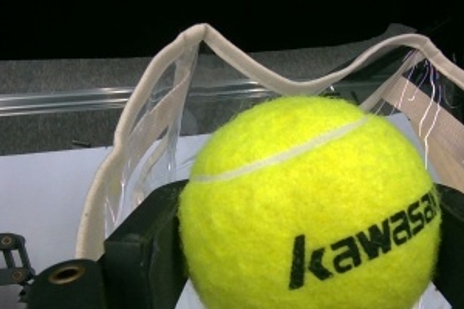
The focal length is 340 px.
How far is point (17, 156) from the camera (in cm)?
34.1
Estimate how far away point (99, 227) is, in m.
0.111
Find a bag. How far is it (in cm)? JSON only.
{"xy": [406, 84], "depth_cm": 29.9}
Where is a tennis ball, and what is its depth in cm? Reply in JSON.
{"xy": [310, 217], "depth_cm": 6.7}
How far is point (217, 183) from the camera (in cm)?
7.4
